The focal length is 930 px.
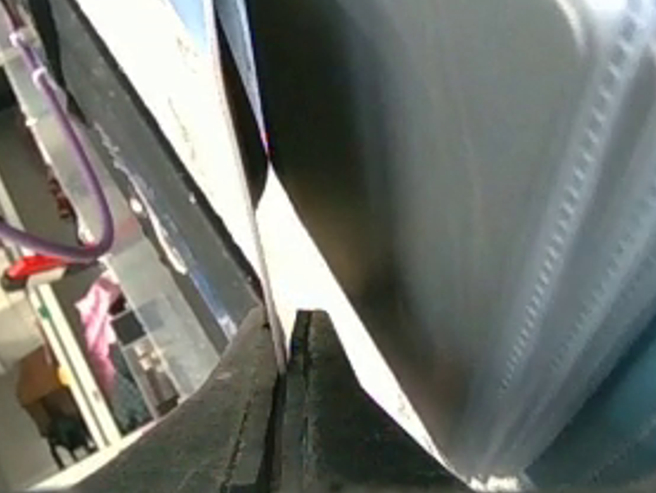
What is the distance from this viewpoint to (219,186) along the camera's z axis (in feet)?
0.832

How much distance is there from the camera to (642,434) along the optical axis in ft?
0.280

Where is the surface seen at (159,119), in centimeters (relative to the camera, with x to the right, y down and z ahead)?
(-5.2, -3.9, 28.5)

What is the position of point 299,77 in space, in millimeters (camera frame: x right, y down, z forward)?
(-3, -20, 106)

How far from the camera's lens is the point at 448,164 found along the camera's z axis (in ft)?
0.264

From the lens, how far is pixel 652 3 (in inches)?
1.95

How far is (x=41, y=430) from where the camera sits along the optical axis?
2.397m

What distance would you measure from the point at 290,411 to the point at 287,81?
39mm

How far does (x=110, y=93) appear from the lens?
371mm

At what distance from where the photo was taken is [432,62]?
7.4 centimetres

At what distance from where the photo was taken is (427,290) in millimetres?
101

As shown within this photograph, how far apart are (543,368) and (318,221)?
50 millimetres

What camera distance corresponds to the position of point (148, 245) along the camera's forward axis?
504 millimetres

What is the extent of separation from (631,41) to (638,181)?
0.038 feet

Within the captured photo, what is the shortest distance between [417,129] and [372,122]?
11 mm

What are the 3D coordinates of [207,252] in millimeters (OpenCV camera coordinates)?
(-43, 2, 332)
